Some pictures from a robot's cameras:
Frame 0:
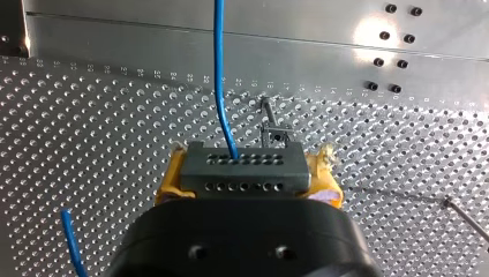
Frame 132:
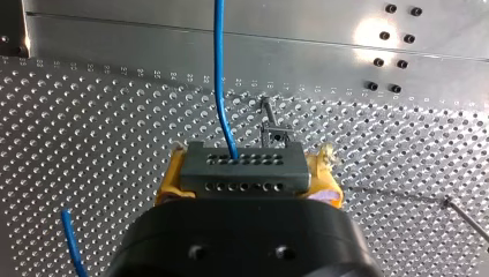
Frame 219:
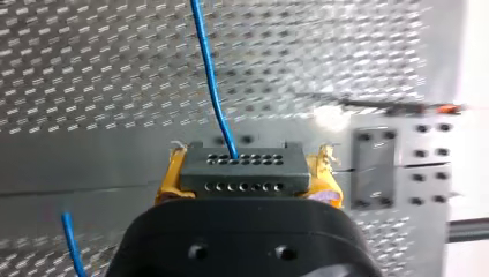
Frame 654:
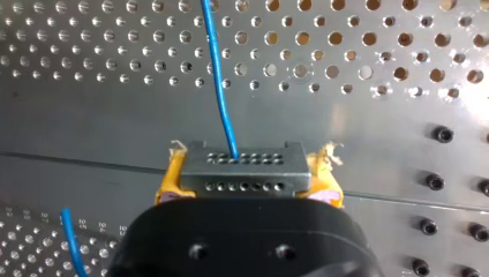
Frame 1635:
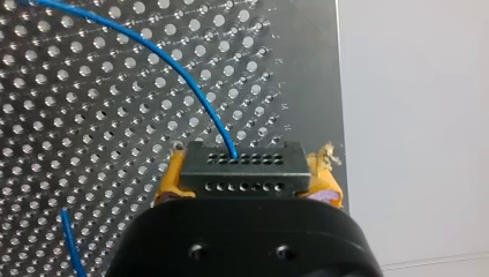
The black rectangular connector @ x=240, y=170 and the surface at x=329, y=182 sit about 3.1 cm from each other.
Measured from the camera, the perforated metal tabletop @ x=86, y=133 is 32.0 cm away.
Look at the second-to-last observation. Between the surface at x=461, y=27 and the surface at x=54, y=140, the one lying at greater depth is the surface at x=54, y=140.
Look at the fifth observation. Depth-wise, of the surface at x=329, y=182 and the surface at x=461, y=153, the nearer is the surface at x=329, y=182.
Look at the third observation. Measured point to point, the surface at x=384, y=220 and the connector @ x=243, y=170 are 37.5 cm apart.
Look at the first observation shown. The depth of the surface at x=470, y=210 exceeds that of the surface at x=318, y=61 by 8.4 cm.
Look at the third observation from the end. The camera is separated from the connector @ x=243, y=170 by 11.3 cm.
